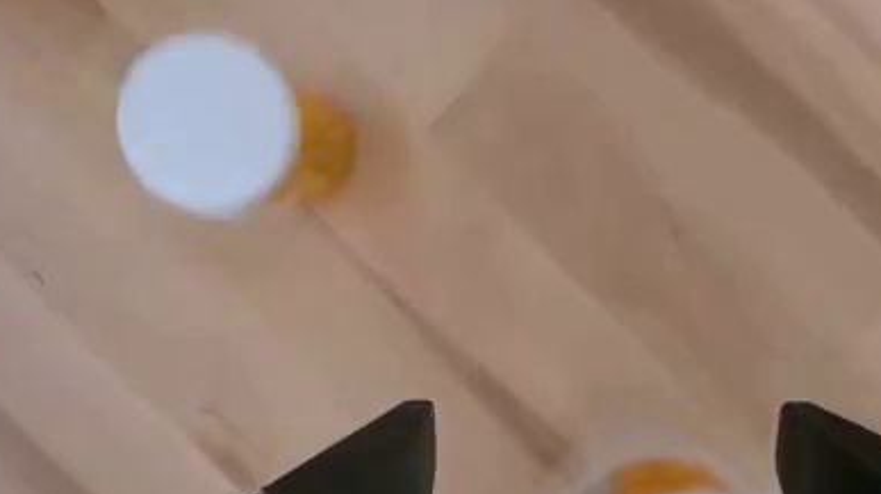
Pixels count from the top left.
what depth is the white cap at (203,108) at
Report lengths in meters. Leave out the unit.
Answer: 0.184
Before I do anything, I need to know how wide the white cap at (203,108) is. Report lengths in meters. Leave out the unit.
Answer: 0.047
